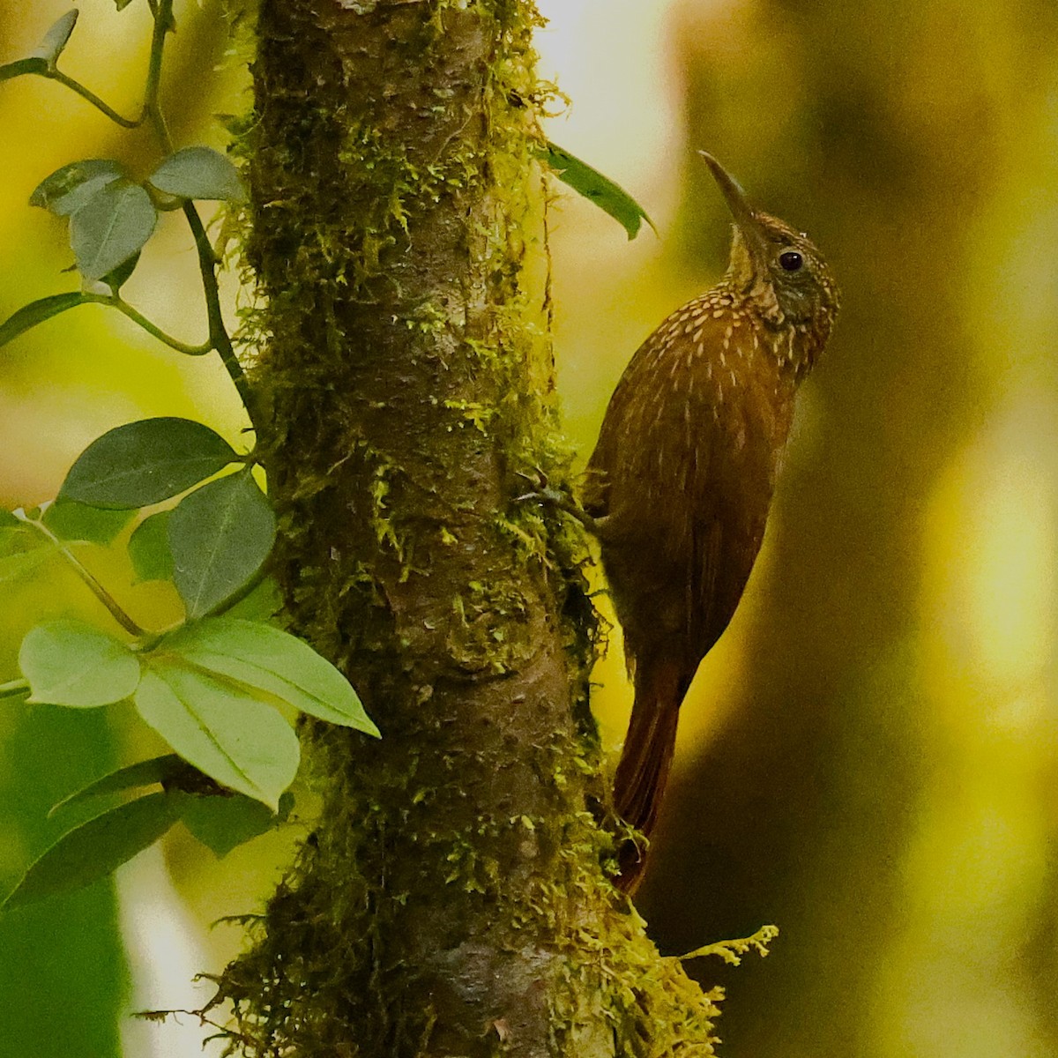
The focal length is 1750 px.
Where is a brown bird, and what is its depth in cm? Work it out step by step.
Location: (699, 474)
Edge pixels: (620, 887), (763, 215)
Size in the image = sqrt((763 - 620)^2 + (887 - 215)^2) = 687 px
Real size: about 17.5 cm
Distance from the camera = focal length * real size / size in the image = 1750 * 17.5 / 687 = 44.6 cm
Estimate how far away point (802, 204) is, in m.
0.547
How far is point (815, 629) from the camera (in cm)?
54.7
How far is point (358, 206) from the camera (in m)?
0.325
